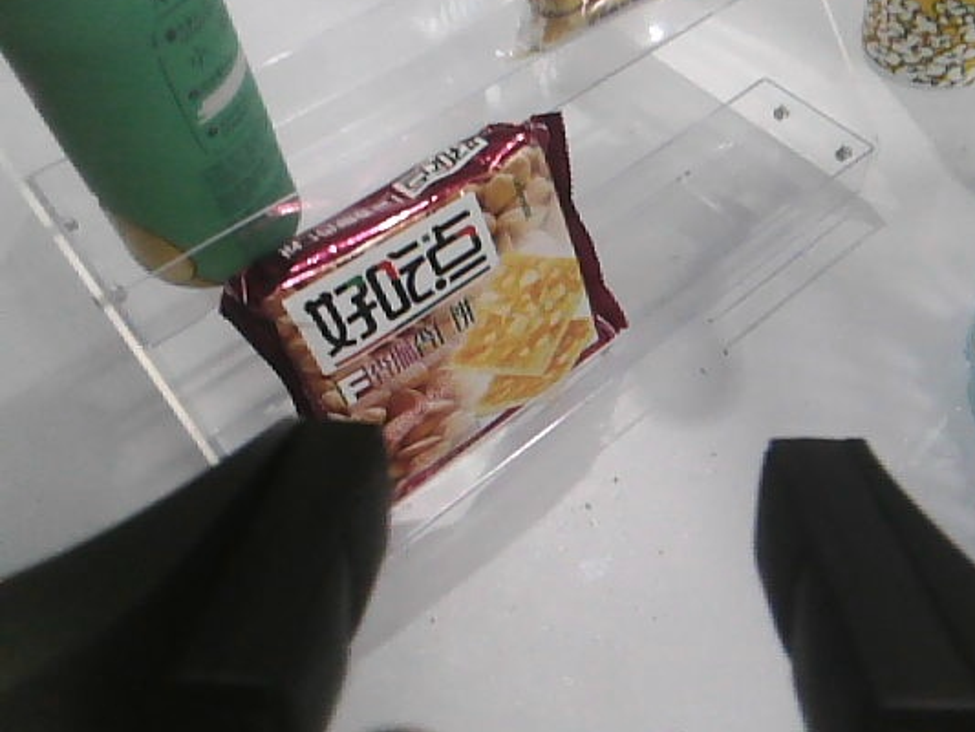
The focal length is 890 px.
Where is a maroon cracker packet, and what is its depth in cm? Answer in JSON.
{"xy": [428, 310], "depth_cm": 34.0}
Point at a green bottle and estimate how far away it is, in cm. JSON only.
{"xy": [119, 41], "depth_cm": 25.8}
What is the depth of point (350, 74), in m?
0.57
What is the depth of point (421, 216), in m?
0.33
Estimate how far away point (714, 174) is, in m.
0.51
